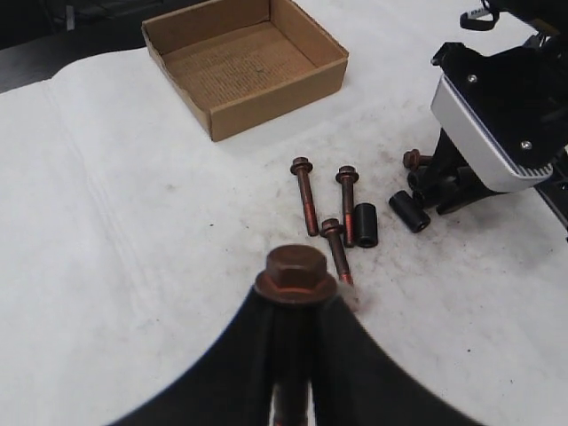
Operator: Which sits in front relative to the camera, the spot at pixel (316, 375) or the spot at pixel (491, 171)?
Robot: the spot at pixel (316, 375)
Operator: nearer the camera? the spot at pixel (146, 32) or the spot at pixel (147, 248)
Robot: the spot at pixel (147, 248)
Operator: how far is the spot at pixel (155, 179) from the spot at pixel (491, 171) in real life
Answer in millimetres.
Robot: 268 millimeters
